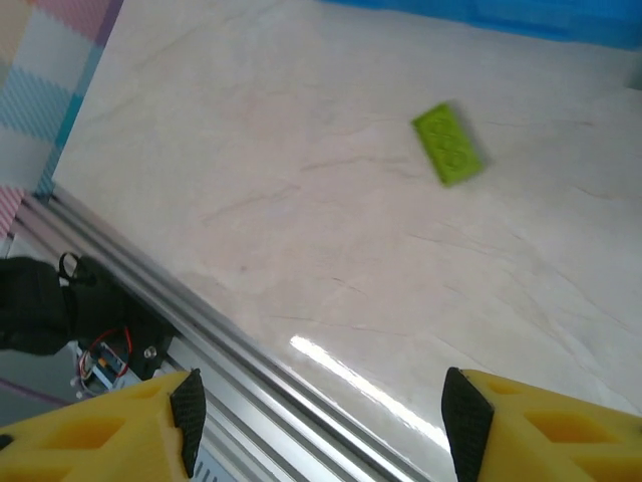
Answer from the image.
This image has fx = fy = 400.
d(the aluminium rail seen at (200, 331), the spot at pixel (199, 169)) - 18.2 cm.
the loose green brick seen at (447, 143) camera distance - 31.0 cm.
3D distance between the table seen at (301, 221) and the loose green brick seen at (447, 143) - 14.6 cm.
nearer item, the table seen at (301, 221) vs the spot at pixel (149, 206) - The table seen at (301, 221).
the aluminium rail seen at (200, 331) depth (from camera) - 41.7 cm.
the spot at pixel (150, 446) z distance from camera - 6.6 cm.
